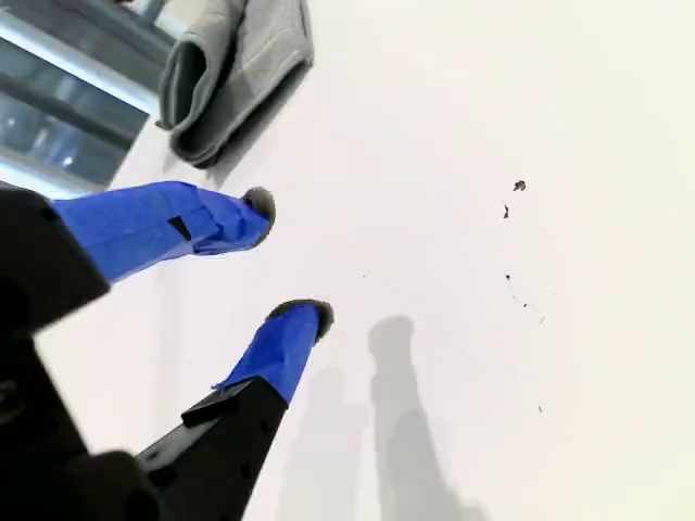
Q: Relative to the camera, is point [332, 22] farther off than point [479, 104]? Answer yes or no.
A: yes
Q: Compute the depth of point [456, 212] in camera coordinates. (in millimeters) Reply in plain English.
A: Looks like 169 millimeters.
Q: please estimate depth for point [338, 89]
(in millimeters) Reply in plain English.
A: 278 millimeters, roughly.
